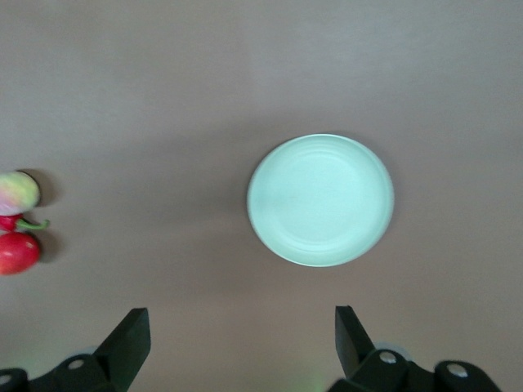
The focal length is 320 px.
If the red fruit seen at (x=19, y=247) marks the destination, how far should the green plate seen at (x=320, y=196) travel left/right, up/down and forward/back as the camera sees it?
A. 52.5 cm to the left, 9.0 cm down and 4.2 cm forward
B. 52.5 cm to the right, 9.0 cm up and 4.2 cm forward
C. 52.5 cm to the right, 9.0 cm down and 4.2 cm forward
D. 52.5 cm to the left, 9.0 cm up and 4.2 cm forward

A. 52.5 cm to the left, 9.0 cm down and 4.2 cm forward

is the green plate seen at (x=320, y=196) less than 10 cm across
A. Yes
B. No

B. No

